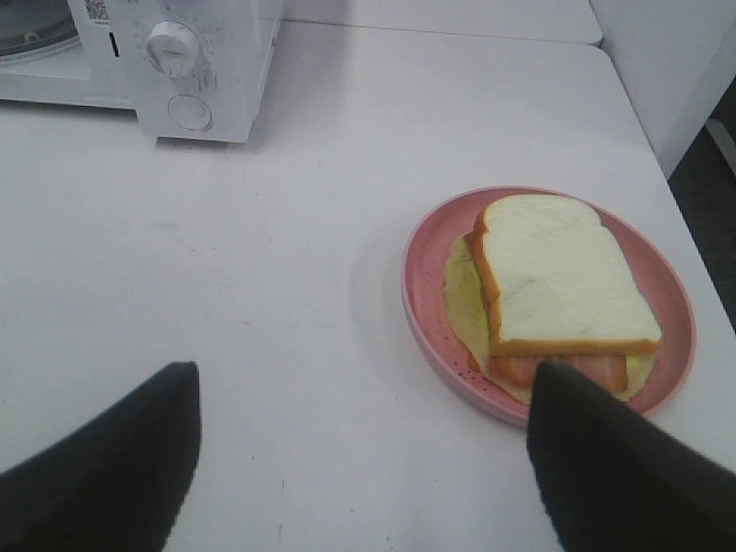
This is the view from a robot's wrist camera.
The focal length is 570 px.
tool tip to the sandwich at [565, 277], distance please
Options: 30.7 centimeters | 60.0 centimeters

30.7 centimeters

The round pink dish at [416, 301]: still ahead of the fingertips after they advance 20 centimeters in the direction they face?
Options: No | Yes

Yes

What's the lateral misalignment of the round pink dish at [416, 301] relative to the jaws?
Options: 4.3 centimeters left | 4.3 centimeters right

4.3 centimeters right

